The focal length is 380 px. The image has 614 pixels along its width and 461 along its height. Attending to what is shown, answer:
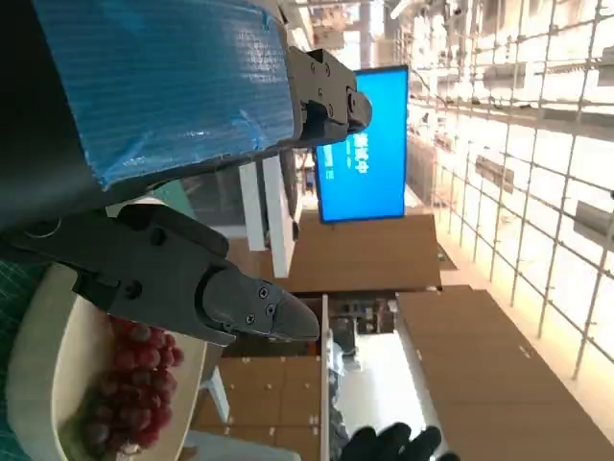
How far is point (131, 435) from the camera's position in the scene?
1.028 ft

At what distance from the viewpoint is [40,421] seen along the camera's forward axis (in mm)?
220

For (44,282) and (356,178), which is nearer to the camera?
(44,282)

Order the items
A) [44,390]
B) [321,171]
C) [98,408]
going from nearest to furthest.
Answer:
1. [44,390]
2. [98,408]
3. [321,171]

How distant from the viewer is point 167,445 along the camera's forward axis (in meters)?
0.370

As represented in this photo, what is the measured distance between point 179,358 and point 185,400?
8.1 centimetres

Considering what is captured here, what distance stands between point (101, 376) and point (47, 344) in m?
0.120

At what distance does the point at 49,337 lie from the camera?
225 millimetres

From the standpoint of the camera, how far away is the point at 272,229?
1.522m

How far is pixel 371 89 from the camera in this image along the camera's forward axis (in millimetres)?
1354

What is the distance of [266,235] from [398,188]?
1.889ft

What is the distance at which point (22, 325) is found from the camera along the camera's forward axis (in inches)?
9.44

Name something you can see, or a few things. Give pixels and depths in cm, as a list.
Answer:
- plate (37, 366): 22.2 cm
- grapes (129, 383): 32.2 cm

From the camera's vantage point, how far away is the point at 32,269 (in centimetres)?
25.8

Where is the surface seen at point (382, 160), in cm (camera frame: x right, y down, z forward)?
(30.1, -28.3, 148.1)

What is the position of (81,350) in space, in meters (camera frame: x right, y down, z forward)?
(-0.181, 0.094, 0.301)

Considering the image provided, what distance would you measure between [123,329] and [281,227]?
119.0 centimetres
